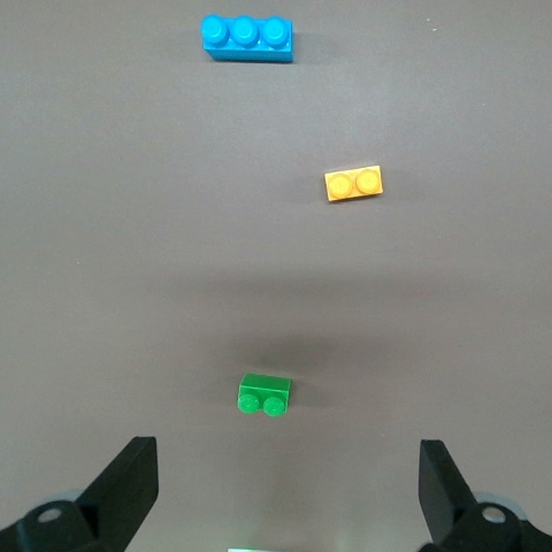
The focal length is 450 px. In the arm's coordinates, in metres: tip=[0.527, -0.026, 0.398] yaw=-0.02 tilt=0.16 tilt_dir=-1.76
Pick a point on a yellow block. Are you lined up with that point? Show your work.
Yellow block: pixel (354, 183)
Spot straight below the gripper: (318, 253)
Error right in the image: about 0.043 m
Error up in the image: about 0.083 m
Image right, in the arm's axes = (cos(yaw), sin(yaw)) = (cos(-0.02), sin(-0.02)) = (1.000, -0.020)
Image up, in the arm's axes = (-sin(yaw), cos(yaw)) = (0.020, 1.000)
Move = error right * image right + error up * image up = 0.043 * (1.000, -0.020) + 0.083 * (0.020, 1.000) = (0.045, 0.082) m
New position = tip + move = (0.527, -0.026) + (0.045, 0.082) = (0.572, 0.056) m
Distance to move = sqrt(0.045^2 + 0.082^2) = 0.094 m
Lined up (within 0.02 m)? 0.094 >= 0.02, so no
